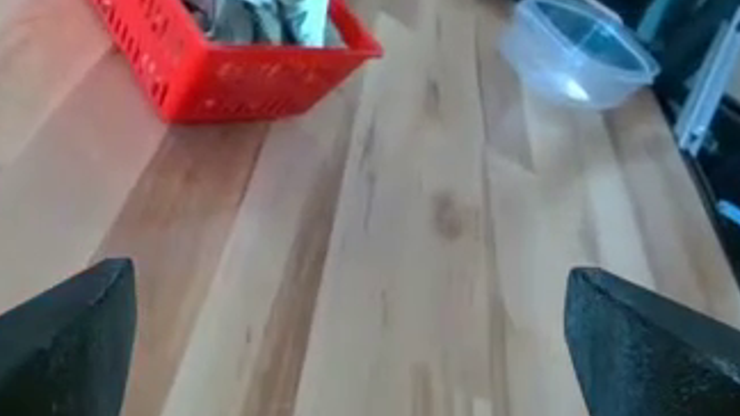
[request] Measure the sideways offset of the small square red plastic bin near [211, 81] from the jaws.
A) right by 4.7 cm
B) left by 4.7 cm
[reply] B) left by 4.7 cm
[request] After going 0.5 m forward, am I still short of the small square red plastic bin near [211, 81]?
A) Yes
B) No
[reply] B) No
